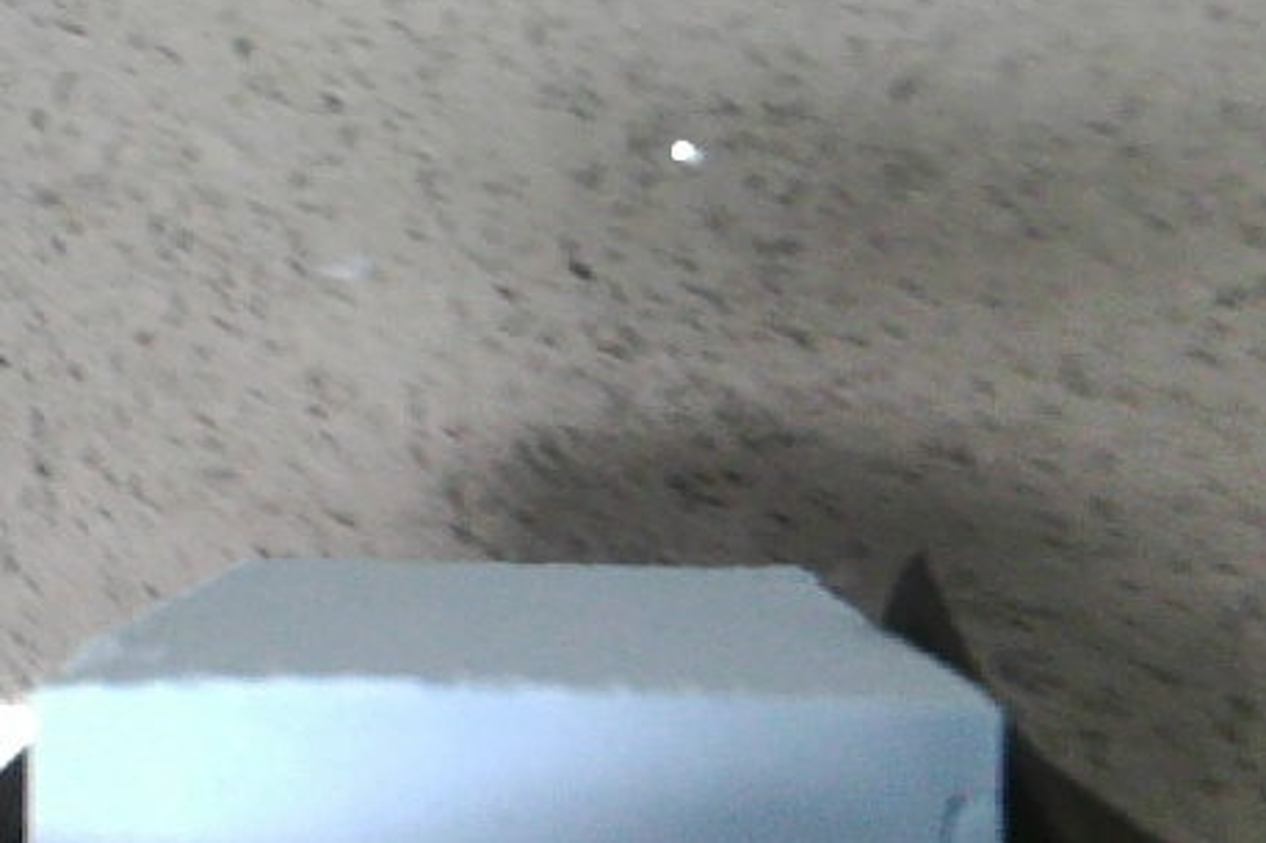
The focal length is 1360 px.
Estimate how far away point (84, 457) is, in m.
0.201
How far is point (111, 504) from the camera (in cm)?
19.9
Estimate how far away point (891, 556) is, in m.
0.188
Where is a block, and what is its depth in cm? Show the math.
Pixel: (380, 825)
Endpoints: (29, 825), (999, 825)
Size in the image = 999 - 29 = 970 px
Actual size ≈ 5.9 cm
Depth = focal length × actual size / size in the image = 1360 × 5.9 / 970 = 8.3 cm
